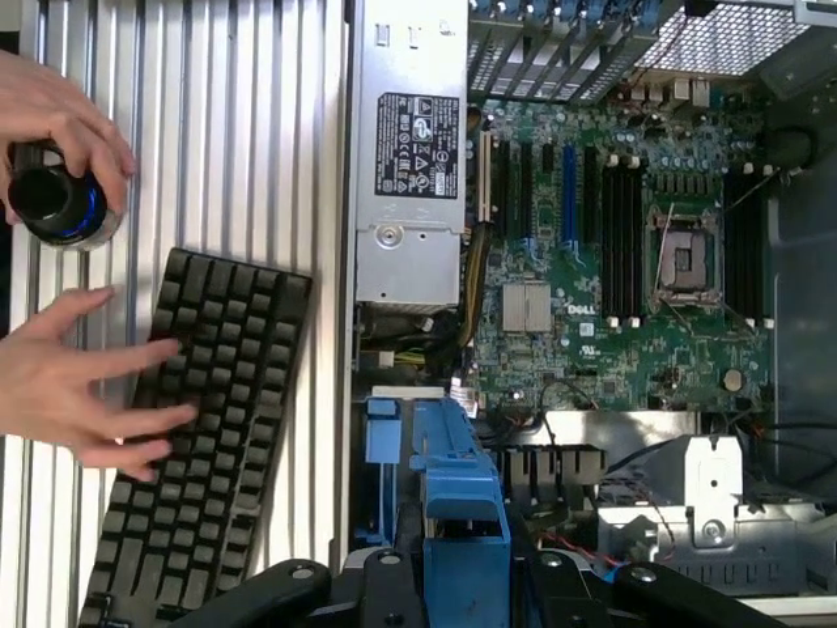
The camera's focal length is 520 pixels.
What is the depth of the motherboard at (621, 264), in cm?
49.1
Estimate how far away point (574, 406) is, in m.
0.473
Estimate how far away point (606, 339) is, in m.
0.478
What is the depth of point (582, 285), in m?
0.477
